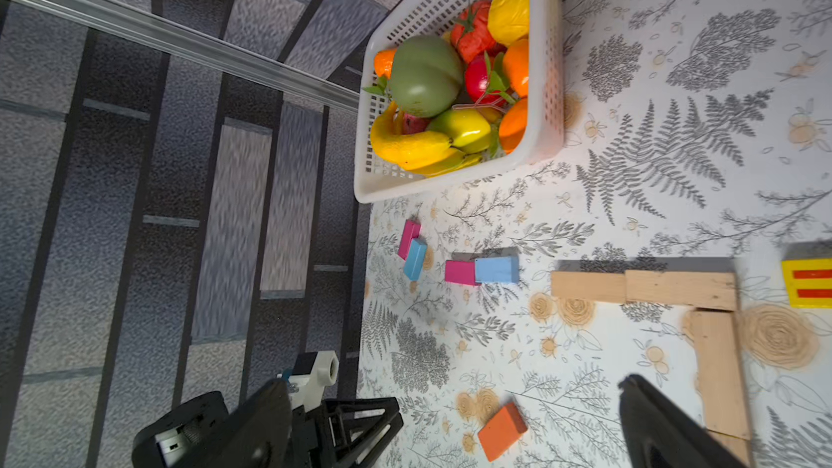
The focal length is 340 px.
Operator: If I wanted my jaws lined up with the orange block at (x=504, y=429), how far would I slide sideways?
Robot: Right 5.7 centimetres.
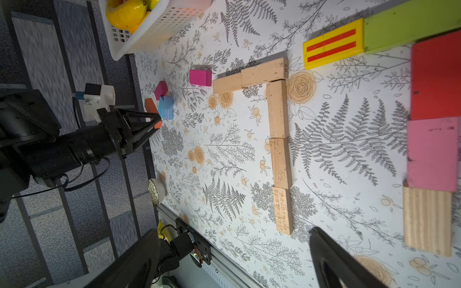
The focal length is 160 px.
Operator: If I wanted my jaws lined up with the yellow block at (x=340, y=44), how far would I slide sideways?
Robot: Right 11.2 centimetres.
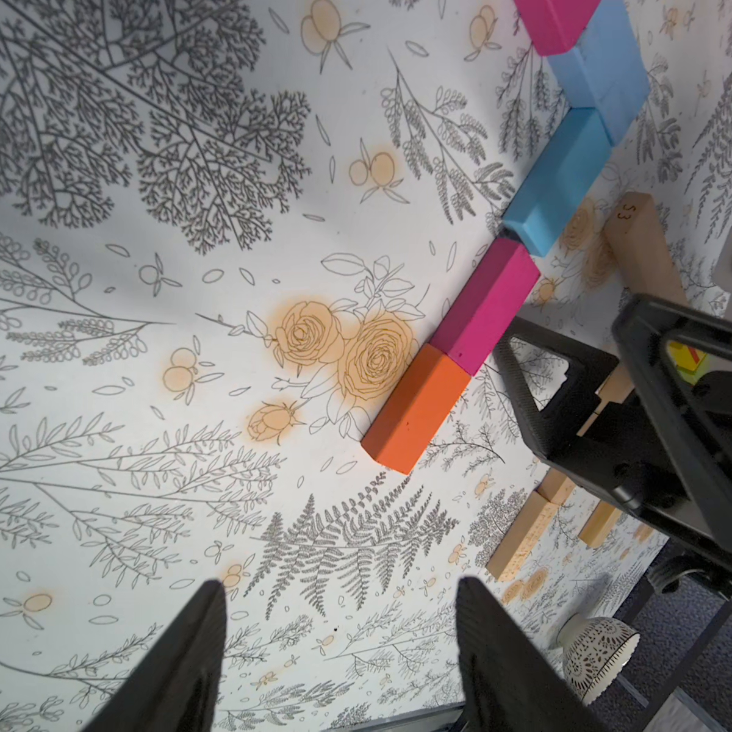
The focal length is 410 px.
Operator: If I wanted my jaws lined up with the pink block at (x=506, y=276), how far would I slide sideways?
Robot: Right 8.2 centimetres.
